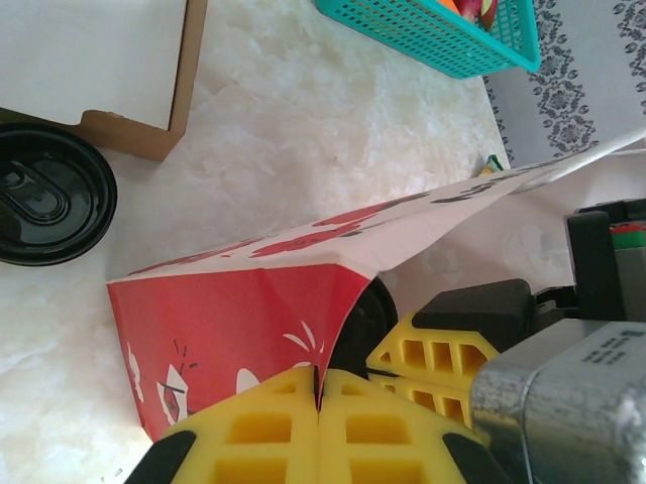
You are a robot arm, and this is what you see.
In this picture, the black lid at (57, 182) is left of the gripper or right? left
Determine the axial distance between the fingertips and the black lid at (57, 182). In millimetres, please. A rough figure will do. Digits only. 181
What about the brown cardboard box at (108, 130), within 500 mm of the jaw tips? (Y/N) Y.
